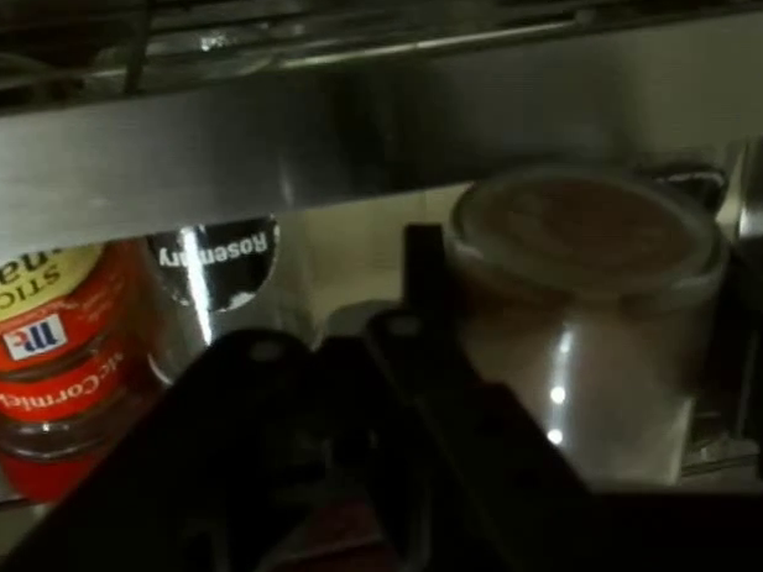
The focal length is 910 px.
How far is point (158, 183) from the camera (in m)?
0.151
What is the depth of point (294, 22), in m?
0.213
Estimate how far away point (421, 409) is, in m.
0.099
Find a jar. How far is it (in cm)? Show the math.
Location: (583, 342)
Opposite edges: (464, 295), (707, 348)
Size in pixels = √((707 − 464)² + (348 − 295)²) = 249 px
Physical size ≈ 3.9 cm
Depth = focal length × physical size ÷ size in pixels = 910 × 3.9 ÷ 249 = 14.3 cm
